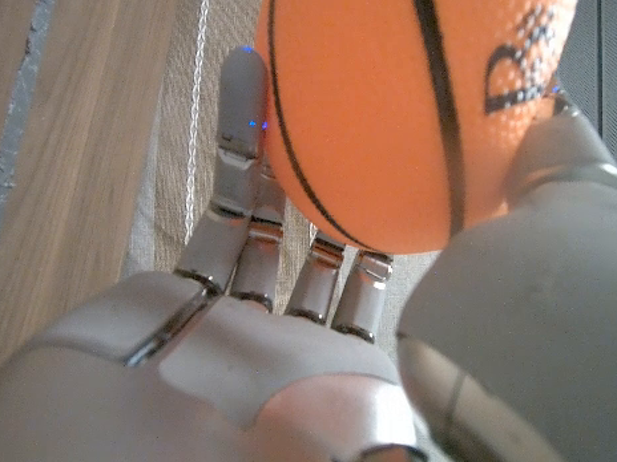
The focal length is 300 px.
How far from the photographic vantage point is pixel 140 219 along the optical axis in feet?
1.64

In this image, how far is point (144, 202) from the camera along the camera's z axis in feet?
1.66

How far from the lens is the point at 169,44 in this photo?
53.9 cm

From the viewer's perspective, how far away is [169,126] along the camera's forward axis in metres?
0.53

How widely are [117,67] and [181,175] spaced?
167mm

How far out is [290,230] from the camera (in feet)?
1.80

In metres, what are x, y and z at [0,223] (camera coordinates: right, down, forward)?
(-0.235, -0.004, 0.246)

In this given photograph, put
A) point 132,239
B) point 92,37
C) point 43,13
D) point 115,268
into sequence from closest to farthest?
point 43,13 → point 92,37 → point 115,268 → point 132,239

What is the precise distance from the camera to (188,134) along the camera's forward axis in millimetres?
532

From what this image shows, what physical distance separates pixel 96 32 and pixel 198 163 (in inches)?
8.40

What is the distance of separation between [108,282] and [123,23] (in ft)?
1.01

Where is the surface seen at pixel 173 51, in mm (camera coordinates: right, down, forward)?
(-230, -286, 544)

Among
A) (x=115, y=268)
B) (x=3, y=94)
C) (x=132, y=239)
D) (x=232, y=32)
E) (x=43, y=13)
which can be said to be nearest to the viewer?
(x=3, y=94)

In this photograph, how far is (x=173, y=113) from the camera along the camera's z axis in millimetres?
532

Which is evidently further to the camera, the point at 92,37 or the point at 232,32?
the point at 232,32

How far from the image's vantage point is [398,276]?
578 millimetres

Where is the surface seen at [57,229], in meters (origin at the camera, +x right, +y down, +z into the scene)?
(-0.247, -0.001, 0.313)

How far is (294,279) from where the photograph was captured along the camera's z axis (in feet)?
1.78

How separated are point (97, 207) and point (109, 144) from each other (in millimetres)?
75

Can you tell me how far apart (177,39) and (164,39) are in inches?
1.51

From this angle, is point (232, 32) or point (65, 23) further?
point (232, 32)

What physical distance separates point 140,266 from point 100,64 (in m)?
0.27

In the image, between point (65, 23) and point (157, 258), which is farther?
point (157, 258)
